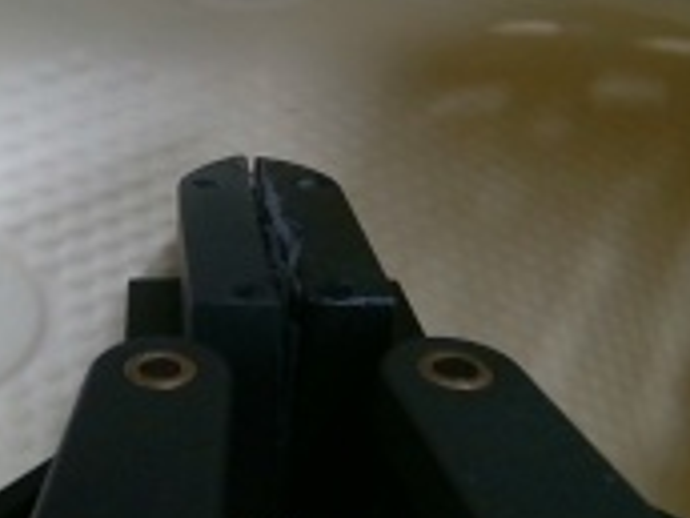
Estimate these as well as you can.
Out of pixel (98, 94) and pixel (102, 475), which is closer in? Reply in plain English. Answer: Pixel (102, 475), I think.
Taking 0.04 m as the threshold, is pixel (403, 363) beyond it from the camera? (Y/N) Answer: Y
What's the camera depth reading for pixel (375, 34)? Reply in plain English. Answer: I'd say 0.134 m.
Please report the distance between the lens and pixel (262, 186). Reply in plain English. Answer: Maybe 0.107 m.
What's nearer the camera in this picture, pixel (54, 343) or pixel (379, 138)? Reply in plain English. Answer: Pixel (54, 343) is the nearer one.
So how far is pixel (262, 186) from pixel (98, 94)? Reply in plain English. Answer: 0.036 m or so.
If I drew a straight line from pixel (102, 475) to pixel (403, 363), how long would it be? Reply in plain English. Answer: About 0.029 m apart.
